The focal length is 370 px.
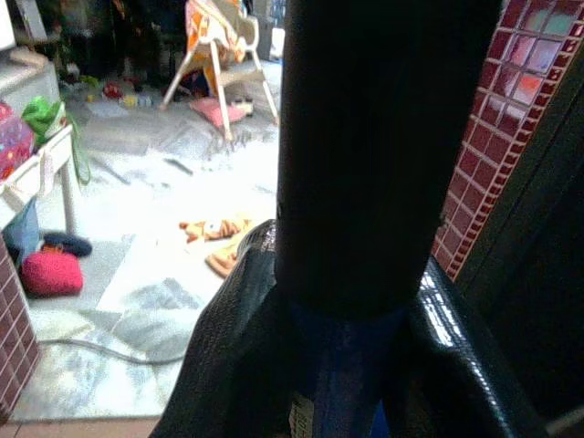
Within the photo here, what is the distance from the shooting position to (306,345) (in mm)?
64

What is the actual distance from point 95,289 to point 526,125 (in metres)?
1.080

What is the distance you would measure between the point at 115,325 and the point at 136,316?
0.055 m

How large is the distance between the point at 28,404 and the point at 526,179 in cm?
104.5

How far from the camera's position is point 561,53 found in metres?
0.477

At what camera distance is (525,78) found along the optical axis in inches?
20.67

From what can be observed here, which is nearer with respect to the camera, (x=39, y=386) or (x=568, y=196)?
(x=568, y=196)

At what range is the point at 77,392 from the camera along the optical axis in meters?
0.820

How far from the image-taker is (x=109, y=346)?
915mm

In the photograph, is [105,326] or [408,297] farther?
[105,326]

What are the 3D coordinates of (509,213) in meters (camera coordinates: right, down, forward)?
(0.351, 0.001, 0.601)

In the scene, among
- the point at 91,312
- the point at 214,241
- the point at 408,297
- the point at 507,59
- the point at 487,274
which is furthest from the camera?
the point at 214,241

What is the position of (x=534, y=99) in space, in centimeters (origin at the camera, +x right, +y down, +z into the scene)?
(33.0, -15.7, 50.9)

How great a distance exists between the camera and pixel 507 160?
554mm

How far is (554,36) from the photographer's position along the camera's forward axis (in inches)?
19.16

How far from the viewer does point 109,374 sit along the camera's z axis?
0.862 meters

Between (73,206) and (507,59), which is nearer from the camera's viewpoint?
(507,59)

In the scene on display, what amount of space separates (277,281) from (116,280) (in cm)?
115.4

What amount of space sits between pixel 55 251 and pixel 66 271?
112 mm

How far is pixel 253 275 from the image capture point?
65 millimetres

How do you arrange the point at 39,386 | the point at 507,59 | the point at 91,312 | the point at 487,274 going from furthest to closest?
the point at 91,312 → the point at 39,386 → the point at 487,274 → the point at 507,59

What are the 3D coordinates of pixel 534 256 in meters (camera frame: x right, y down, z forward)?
(0.425, 0.077, 0.653)

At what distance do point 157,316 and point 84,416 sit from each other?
10.94 inches
